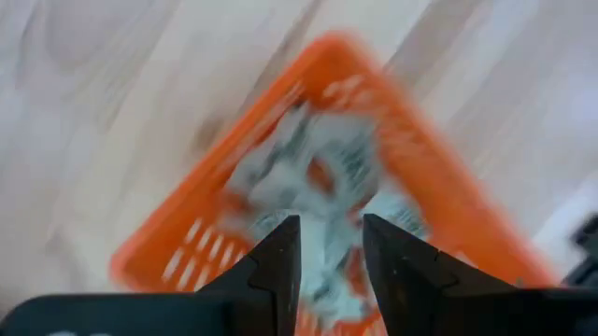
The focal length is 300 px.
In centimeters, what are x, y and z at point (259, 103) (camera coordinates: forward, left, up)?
(14.2, 2.0, 3.2)

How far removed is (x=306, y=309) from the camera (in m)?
0.148

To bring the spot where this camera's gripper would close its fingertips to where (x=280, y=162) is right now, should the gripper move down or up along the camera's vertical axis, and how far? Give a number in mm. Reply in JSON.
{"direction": "up", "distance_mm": 23}

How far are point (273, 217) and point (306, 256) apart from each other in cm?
2.4

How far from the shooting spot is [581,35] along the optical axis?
0.148m

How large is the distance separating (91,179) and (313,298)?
122 millimetres

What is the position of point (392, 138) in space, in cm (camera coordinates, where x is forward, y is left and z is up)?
(15.1, -4.6, 1.6)

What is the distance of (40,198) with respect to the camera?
0.477 feet

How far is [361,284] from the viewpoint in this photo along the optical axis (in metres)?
0.150

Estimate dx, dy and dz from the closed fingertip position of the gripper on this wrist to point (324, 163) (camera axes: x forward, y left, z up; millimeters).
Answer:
(30, -1, 22)

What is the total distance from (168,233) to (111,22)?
0.093 m

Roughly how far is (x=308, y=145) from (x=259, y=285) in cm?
8.6

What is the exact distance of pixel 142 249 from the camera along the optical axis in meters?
0.107

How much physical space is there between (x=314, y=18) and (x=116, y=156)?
0.370 ft

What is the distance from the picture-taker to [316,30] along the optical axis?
0.447 ft

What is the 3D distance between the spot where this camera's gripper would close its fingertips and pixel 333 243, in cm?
3.6

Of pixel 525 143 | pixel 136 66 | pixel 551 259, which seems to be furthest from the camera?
pixel 551 259

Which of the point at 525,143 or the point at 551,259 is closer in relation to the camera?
the point at 525,143

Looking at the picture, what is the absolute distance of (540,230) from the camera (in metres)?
0.178

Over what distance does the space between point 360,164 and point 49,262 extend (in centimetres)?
16.6

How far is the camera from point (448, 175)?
0.162 metres

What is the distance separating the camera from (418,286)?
6.6cm

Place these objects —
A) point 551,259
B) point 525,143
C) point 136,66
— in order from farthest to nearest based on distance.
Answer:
point 551,259, point 525,143, point 136,66

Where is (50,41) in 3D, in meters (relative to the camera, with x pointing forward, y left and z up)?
(0.128, 0.107, 0.055)

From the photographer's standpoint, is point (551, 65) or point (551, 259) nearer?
point (551, 65)

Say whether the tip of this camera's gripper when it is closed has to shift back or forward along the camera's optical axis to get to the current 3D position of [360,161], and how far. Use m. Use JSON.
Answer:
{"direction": "forward", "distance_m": 0.029}
